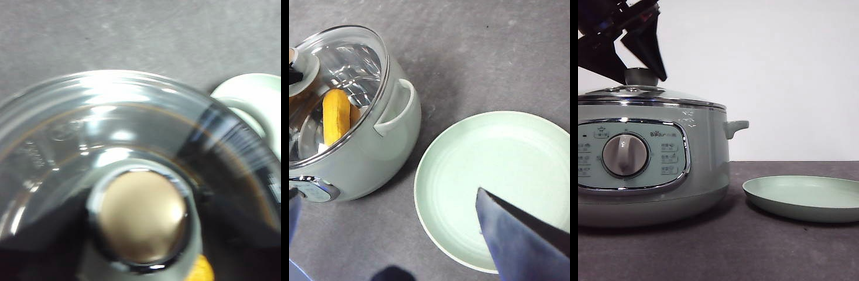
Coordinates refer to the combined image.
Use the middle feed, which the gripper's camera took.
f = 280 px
> Find: distance between gripper tips and the plate near (502, 185).
(A) 25.6 cm (B) 51.6 cm
(A) 25.6 cm
> Exercise: find the lateral displacement from the fingertips to the corn near (335, 115).
(A) 7.9 cm to the right (B) 7.9 cm to the left
(B) 7.9 cm to the left
> how far forward along the gripper's axis is the corn near (335, 115) relative to the finger tips
(A) 29.0 cm (B) 19.4 cm
(A) 29.0 cm
